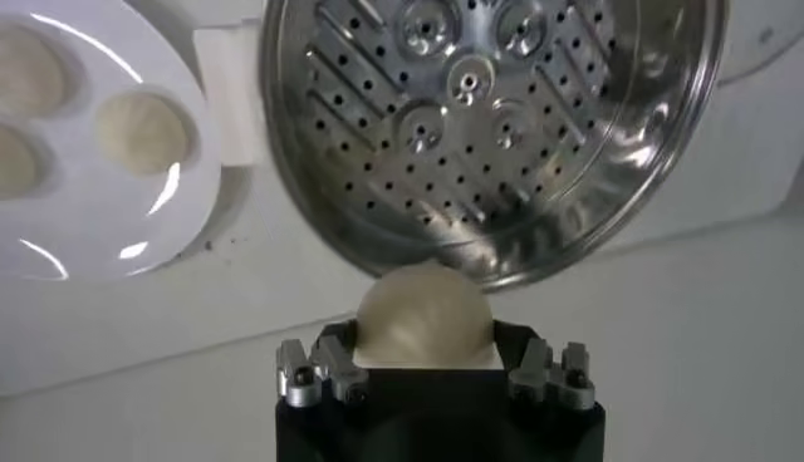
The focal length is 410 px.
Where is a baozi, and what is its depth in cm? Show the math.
Position in the image: (418, 316)
Edges: (357, 315), (491, 315)
Size in the image = 491 − 357 = 134 px
Real size ≈ 7.7 cm
Distance = focal length × real size ÷ size in the image = 410 × 7.7 ÷ 134 = 23.6 cm
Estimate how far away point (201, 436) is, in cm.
58.5
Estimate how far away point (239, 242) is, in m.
0.492
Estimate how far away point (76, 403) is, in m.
0.544
